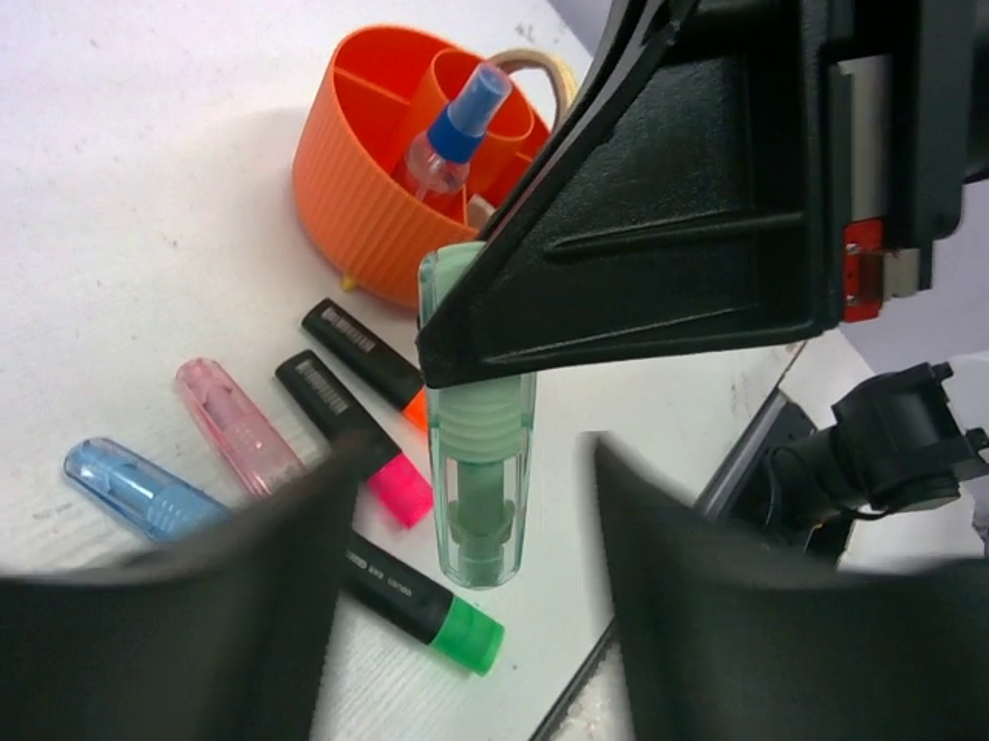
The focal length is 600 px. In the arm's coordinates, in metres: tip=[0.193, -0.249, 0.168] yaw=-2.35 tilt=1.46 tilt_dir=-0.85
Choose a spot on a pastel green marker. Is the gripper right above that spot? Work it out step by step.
Pastel green marker: at (482, 448)
Where the gripper would land: (471, 474)
Offset right in the picture ≈ -0.002 m
Offset up in the picture ≈ 0.002 m
Picture right, in the arm's axes = (cos(yaw), sin(yaw)) = (cos(-2.35), sin(-2.35)) = (-0.703, -0.711)
Picture up, in the arm's axes = (-sin(yaw), cos(yaw)) = (0.711, -0.703)
Move = offset right * picture right + offset up * picture up = -0.002 * (-0.703, -0.711) + 0.002 * (0.711, -0.703) = (0.003, 0.000) m
New position = tip + move = (0.193, -0.249) + (0.003, 0.000) = (0.196, -0.249) m
Distance to move = sqrt(0.003^2 + 0.000^2) = 0.003 m
Lined up (within 0.02 m)? 0.003 < 0.02, so yes
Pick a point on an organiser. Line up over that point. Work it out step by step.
Organiser: at (371, 170)
Where the gripper would land: (471, 474)
Offset right in the picture ≈ -0.022 m
Offset up in the picture ≈ 0.178 m
Picture right, in the arm's axes = (cos(yaw), sin(yaw)) = (cos(-2.35), sin(-2.35)) = (-0.703, -0.711)
Picture up, in the arm's axes = (-sin(yaw), cos(yaw)) = (0.711, -0.703)
Move = offset right * picture right + offset up * picture up = -0.022 * (-0.703, -0.711) + 0.178 * (0.711, -0.703) = (0.142, -0.109) m
New position = tip + move = (0.193, -0.249) + (0.142, -0.109) = (0.335, -0.358) m
Distance to move = sqrt(0.142^2 + (-0.109)^2) = 0.179 m
Lined up already (within 0.02 m)? 0.179 >= 0.02, so no
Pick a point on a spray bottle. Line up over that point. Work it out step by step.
Spray bottle: at (459, 127)
Where the gripper would land: (471, 474)
Offset right in the picture ≈ 0.002 m
Offset up in the picture ≈ 0.174 m
Picture right, in the arm's axes = (cos(yaw), sin(yaw)) = (cos(-2.35), sin(-2.35)) = (-0.703, -0.711)
Picture up, in the arm's axes = (-sin(yaw), cos(yaw)) = (0.711, -0.703)
Move = offset right * picture right + offset up * picture up = 0.002 * (-0.703, -0.711) + 0.174 * (0.711, -0.703) = (0.122, -0.124) m
New position = tip + move = (0.193, -0.249) + (0.122, -0.124) = (0.315, -0.373) m
Distance to move = sqrt(0.122^2 + (-0.124)^2) = 0.174 m
Lined up already (within 0.02 m)? 0.174 >= 0.02, so no
